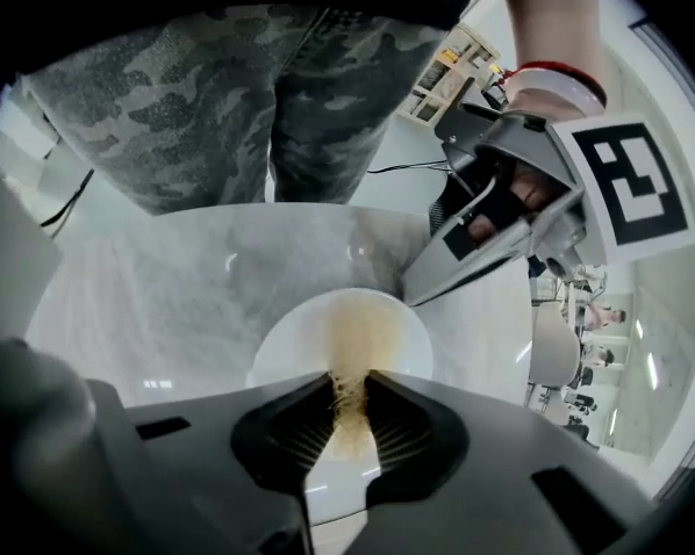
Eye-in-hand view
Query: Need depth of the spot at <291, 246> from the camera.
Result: 13.0 centimeters
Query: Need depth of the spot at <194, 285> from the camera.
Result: 10.6 centimeters
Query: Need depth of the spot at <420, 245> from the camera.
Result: 16.6 centimeters
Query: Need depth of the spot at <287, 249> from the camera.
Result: 12.9 centimeters
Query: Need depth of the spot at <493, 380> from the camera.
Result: 19.4 centimeters
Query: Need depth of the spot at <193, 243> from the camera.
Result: 10.8 centimeters
